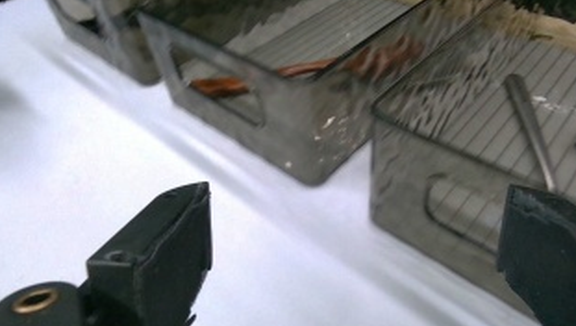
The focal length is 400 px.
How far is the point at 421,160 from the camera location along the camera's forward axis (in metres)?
0.162

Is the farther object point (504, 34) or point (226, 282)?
point (504, 34)

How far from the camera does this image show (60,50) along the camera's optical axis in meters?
0.400

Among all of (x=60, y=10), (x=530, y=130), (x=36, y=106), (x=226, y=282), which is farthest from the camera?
(x=60, y=10)

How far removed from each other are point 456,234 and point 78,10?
34.7 cm

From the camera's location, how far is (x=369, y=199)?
20.7cm

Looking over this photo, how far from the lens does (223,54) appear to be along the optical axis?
8.49 inches

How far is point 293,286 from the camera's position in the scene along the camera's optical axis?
19.8 centimetres

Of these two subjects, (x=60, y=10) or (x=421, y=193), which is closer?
(x=421, y=193)

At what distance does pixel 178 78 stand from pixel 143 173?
0.222ft

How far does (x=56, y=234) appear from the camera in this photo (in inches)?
9.52

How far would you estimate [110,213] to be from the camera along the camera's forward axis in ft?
0.810

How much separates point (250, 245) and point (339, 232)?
0.048 metres

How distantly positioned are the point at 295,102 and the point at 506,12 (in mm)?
165

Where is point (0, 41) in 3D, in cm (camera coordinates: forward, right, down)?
(42.9, -28.9, -12.3)

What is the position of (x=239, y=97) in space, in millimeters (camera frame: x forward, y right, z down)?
(313, -36, -50)

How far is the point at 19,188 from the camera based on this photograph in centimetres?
27.3

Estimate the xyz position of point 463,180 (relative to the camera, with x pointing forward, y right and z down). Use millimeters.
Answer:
(151, 68, 7)

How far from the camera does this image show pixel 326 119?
0.213 metres

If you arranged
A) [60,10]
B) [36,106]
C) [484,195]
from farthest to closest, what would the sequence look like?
1. [60,10]
2. [36,106]
3. [484,195]

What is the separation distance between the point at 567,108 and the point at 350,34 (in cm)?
18.6

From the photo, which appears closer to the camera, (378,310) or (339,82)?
(378,310)

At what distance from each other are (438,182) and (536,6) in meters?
0.233
